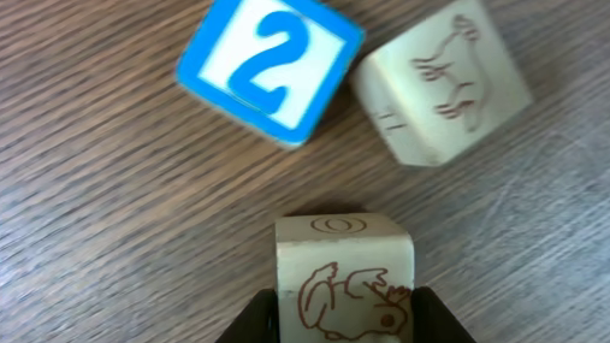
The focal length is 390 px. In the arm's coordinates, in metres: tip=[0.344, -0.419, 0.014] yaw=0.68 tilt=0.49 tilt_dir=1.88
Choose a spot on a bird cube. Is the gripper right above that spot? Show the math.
Bird cube: at (438, 86)
Going straight down, the gripper lands at: (345, 309)
Offset right in the image ≈ 0.019 m
Offset up in the image ≈ 0.053 m
Image right, in the arm's axes = (cos(yaw), sin(yaw)) = (cos(0.68), sin(0.68)) = (0.778, 0.629)
Image up, in the arm's axes = (-sin(yaw), cos(yaw)) = (-0.629, 0.778)
Move = offset right × image right + offset up × image up = 0.019 × (0.778, 0.629) + 0.053 × (-0.629, 0.778) = (-0.019, 0.053) m
Goal = tip + move = (0.344, -0.419) + (-0.019, 0.053) = (0.325, -0.366) m
Length of the move = √((-0.019)² + 0.053²) = 0.056 m
Lined up (within 0.02 m)? 0.056 ≥ 0.02, so no
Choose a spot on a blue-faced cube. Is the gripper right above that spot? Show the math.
Blue-faced cube: at (272, 48)
Going straight down, the gripper lands at: (345, 309)
Offset right in the image ≈ -0.018 m
Offset up in the image ≈ 0.059 m
Image right, in the arm's axes = (cos(yaw), sin(yaw)) = (cos(0.68), sin(0.68)) = (0.778, 0.629)
Image up, in the arm's axes = (-sin(yaw), cos(yaw)) = (-0.629, 0.778)
Move = offset right × image right + offset up × image up = -0.018 × (0.778, 0.629) + 0.059 × (-0.629, 0.778) = (-0.051, 0.035) m
Goal = tip + move = (0.344, -0.419) + (-0.051, 0.035) = (0.293, -0.384) m
Length of the move = √((-0.051)² + 0.035²) = 0.062 m
Lined up (within 0.02 m)? 0.062 ≥ 0.02, so no
